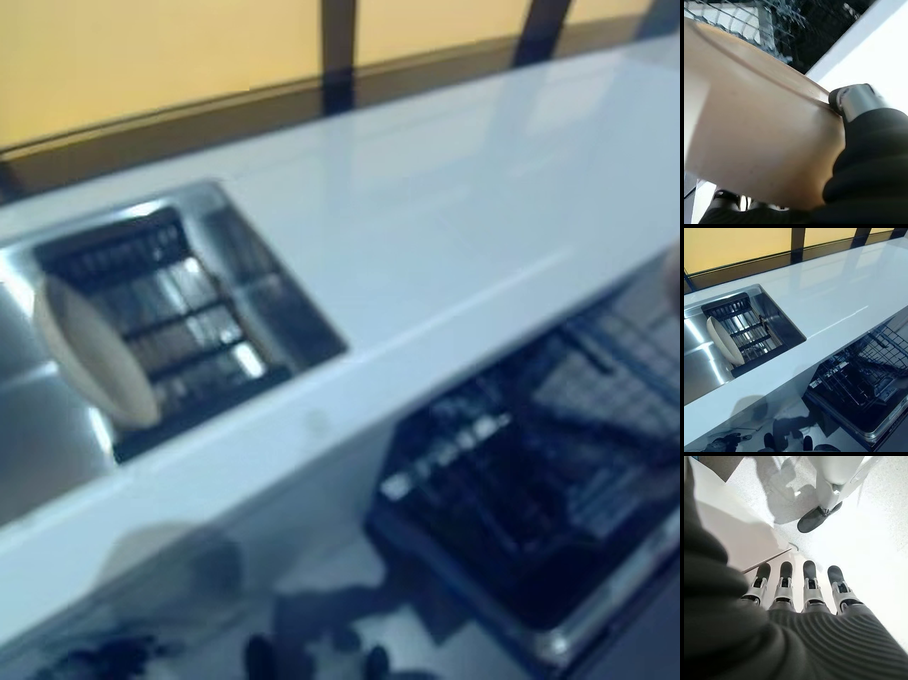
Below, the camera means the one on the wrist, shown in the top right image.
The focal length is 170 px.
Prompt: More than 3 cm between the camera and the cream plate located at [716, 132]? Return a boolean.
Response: True

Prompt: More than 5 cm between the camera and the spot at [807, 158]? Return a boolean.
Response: True

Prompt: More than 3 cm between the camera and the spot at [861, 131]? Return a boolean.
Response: True

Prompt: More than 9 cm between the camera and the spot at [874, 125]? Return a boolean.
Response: False

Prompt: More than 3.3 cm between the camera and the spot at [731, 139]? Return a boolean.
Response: True

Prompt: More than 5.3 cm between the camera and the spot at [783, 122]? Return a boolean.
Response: True

